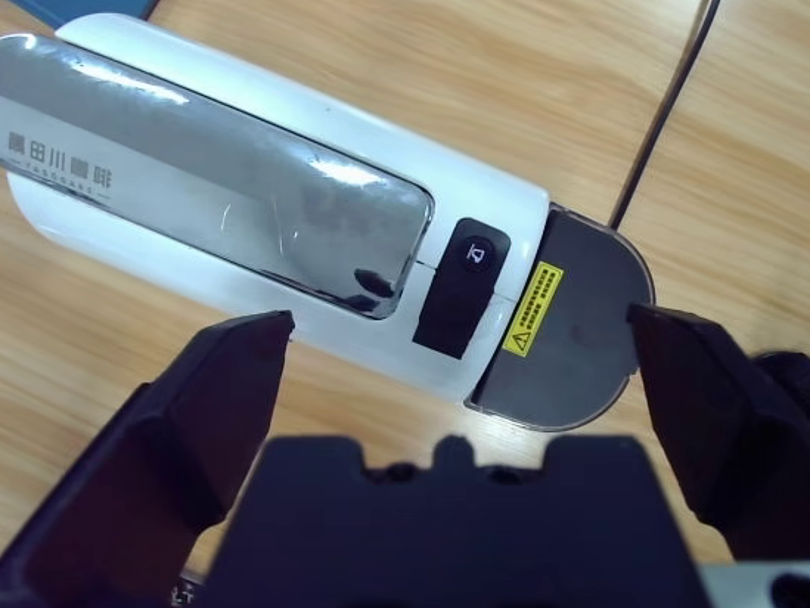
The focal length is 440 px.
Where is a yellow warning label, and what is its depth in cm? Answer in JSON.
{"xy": [536, 301], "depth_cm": 20.7}
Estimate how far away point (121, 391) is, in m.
0.376
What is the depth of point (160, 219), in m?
0.151
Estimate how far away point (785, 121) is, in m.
0.361
